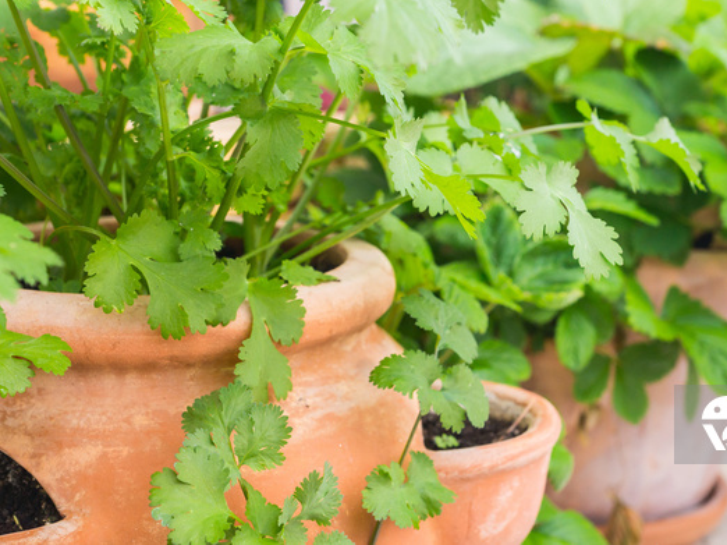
<question>From this photo, how wide is the cilantro leaf at (159, 275)?</question>
<answer>approx. 5.2 centimeters</answer>
<question>Quick one: depth of the thin green stem at (60, 108)?</question>
<answer>approx. 71.1 centimeters</answer>
<question>I'd like the distance from the camera to the cilantro leaf at (159, 275).</question>
<answer>approx. 64.3 centimeters</answer>
<question>Measure how far the terracotta pot at (623, 449) and the clay pot rim at (215, 343) are from each other.</question>
<answer>approx. 62.7 centimeters</answer>
<question>Find the distance between the terracotta pot at (623, 449) and the camera.</question>
<answer>approx. 120.2 centimeters</answer>
